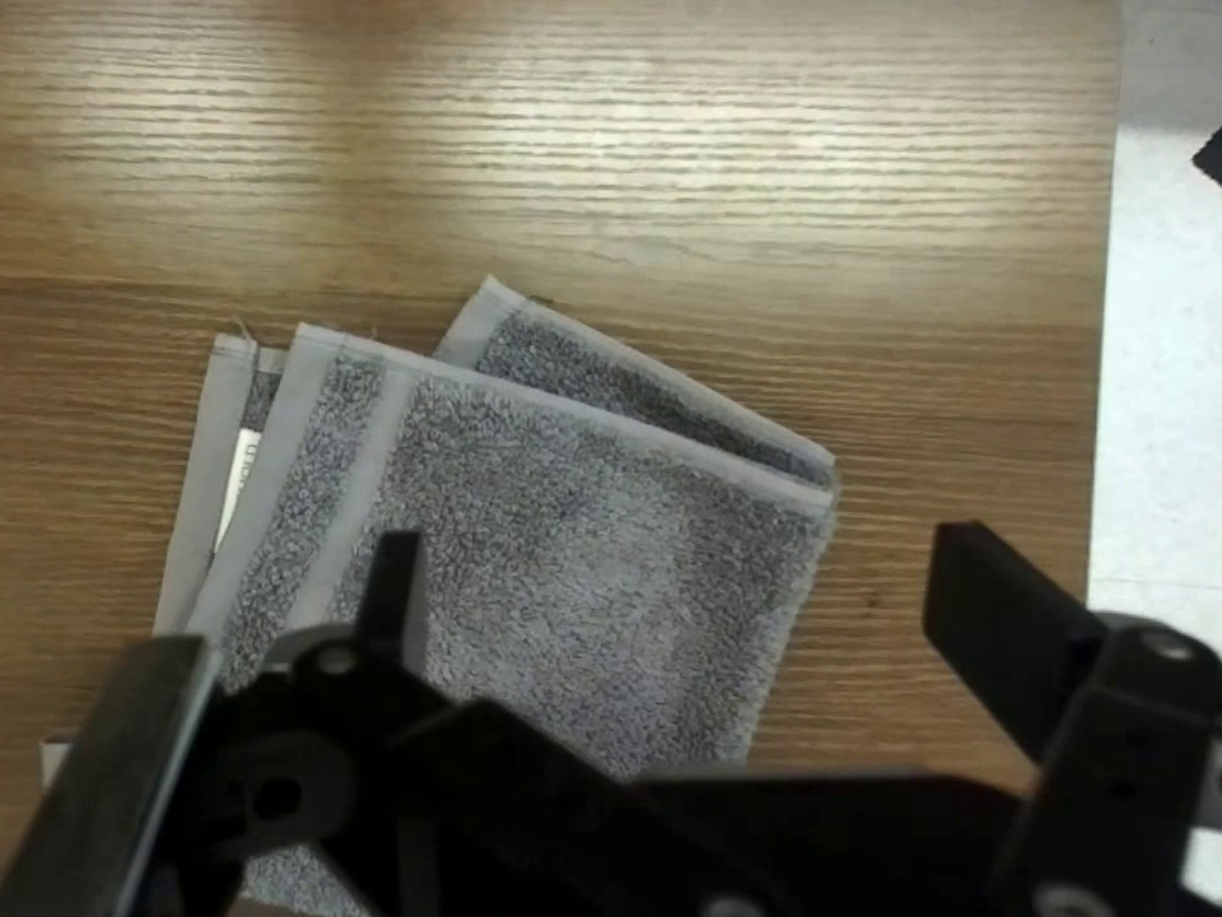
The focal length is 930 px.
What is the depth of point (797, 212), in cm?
29.4
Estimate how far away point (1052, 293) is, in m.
0.30
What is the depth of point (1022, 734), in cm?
13.3
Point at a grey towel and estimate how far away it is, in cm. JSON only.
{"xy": [628, 545], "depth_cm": 28.8}
